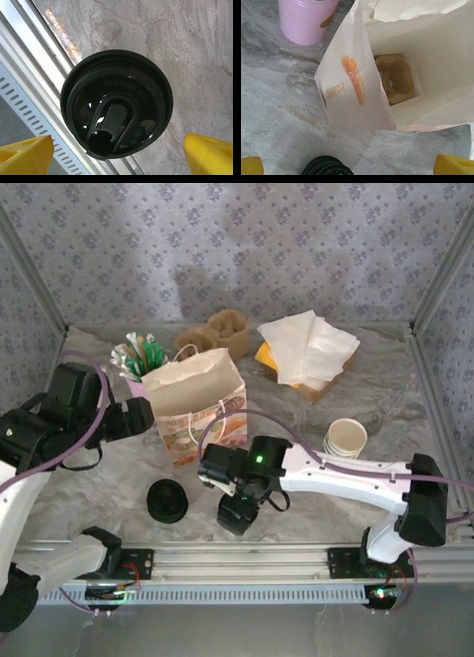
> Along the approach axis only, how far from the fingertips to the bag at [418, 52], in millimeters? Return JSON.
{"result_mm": 298}
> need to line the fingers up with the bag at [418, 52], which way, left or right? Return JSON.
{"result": "right"}
